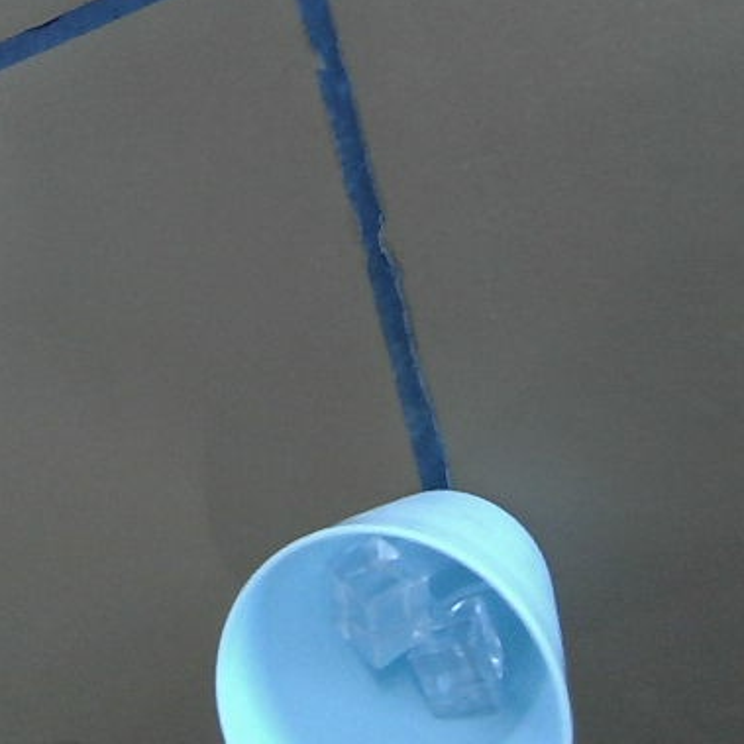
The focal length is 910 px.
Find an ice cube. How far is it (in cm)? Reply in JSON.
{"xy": [460, 660], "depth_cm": 25.6}
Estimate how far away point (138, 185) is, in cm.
30.9
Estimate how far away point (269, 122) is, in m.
0.29
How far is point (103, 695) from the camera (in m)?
0.31
